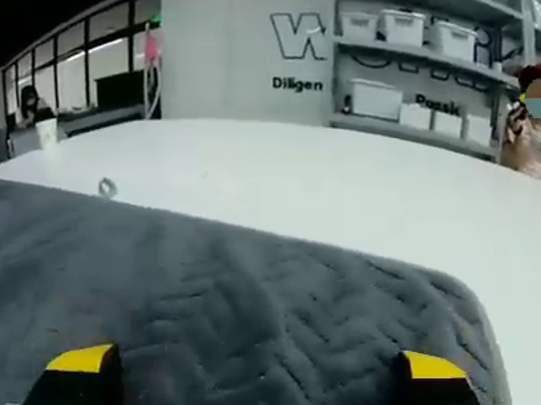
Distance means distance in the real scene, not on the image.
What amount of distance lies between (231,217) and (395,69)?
2461 millimetres

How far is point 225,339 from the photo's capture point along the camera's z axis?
4.79 inches

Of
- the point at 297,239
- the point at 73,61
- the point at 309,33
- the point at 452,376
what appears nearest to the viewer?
the point at 452,376

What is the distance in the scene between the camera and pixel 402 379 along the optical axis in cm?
8.4

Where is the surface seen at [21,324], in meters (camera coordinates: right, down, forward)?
(-0.144, 0.068, 0.104)

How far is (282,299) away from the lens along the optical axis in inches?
5.94

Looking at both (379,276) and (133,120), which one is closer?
(379,276)

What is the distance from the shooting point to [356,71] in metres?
2.197

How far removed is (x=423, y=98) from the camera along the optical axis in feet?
6.908

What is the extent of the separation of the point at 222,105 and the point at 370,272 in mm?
2683

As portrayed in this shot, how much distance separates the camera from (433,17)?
5.815ft

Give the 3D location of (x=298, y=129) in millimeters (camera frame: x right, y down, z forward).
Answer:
(81, -208, 781)

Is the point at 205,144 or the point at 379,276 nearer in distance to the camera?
the point at 379,276

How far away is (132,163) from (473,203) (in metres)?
0.531

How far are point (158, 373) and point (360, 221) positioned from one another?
8.41 inches

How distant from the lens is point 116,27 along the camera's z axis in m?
3.089

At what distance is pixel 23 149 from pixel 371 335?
308.0 cm

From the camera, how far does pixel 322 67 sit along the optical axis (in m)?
2.275

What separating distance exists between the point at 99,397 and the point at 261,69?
2701 millimetres

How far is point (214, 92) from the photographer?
256.7cm

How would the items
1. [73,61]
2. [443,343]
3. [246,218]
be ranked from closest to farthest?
[443,343] → [246,218] → [73,61]

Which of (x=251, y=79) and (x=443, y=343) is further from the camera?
(x=251, y=79)

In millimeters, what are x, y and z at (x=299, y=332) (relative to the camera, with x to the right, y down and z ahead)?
(15, 64, 128)
